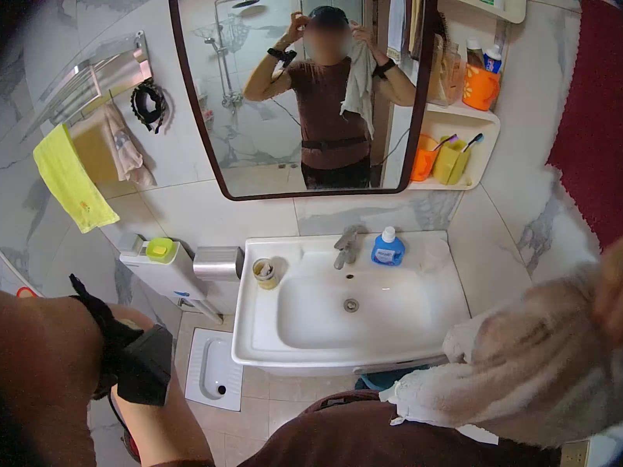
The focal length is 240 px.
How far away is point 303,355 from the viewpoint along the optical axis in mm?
698

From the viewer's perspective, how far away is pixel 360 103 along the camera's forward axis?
78.7 centimetres

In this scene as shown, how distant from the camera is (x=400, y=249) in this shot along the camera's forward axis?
796 mm

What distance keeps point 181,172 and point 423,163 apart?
707 mm

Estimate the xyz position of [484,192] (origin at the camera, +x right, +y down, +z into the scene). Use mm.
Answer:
(509, -123, 568)

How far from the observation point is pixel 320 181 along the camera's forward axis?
1131 millimetres

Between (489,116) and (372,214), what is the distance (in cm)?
51.1

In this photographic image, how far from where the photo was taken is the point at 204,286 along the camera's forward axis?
110.5cm

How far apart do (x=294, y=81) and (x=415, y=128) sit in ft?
2.168

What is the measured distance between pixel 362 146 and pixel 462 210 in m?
0.477

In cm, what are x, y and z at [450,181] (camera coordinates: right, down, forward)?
(38.1, -14.4, 57.1)

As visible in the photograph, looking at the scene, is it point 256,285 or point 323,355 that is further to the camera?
point 256,285

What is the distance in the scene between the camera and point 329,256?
0.893 m

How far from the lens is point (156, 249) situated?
83.4 centimetres

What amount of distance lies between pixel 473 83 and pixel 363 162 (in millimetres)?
683

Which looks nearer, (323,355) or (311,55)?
(323,355)

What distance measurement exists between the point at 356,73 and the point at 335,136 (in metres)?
0.283

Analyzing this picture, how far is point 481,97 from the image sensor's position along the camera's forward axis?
36.1 centimetres

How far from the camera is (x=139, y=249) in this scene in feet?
2.824

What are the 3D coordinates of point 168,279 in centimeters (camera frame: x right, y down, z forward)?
(-68.0, 21.8, 97.4)
